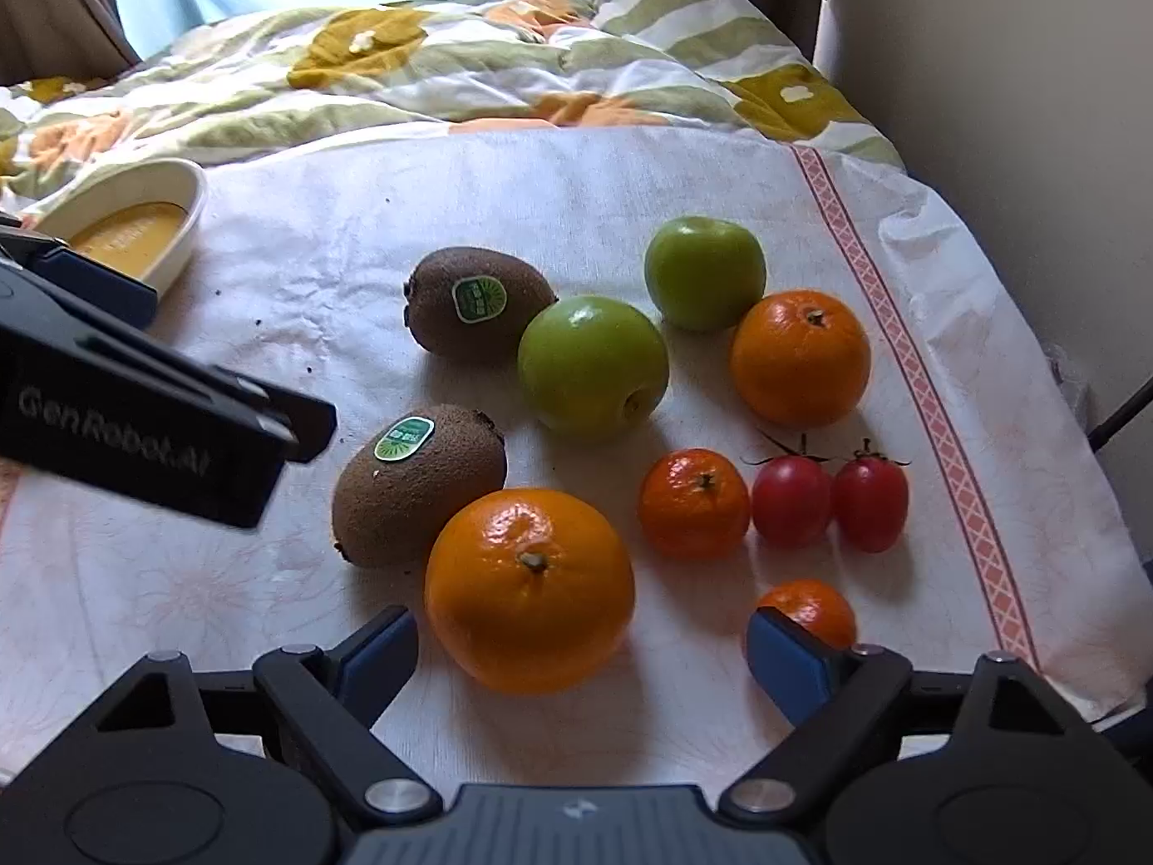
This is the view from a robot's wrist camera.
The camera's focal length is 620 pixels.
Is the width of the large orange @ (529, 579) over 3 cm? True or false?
true
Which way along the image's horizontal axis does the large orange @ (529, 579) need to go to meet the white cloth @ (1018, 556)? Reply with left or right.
right
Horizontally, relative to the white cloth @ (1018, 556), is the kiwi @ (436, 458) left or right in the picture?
left
